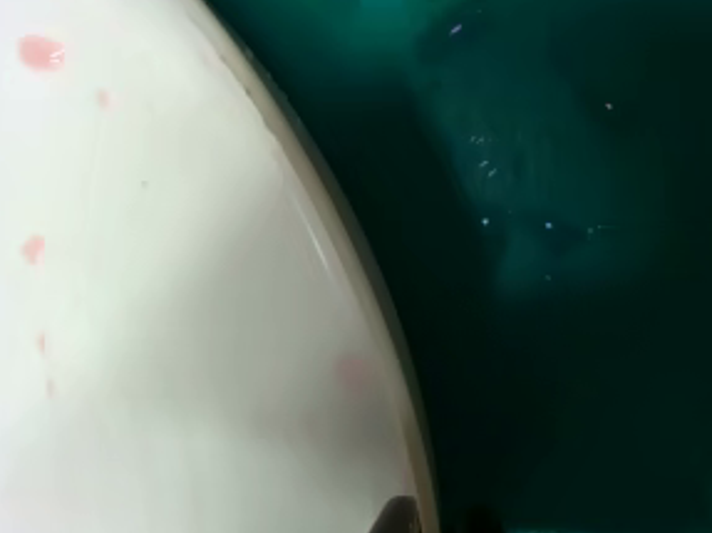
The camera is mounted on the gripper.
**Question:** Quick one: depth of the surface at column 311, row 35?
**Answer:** 94 millimeters

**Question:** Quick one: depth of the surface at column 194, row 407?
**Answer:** 109 millimeters

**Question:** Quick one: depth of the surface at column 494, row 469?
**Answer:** 100 millimeters

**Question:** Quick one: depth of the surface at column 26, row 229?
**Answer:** 112 millimeters

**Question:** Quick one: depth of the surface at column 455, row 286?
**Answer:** 96 millimeters

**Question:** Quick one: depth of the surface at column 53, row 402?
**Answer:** 118 millimeters

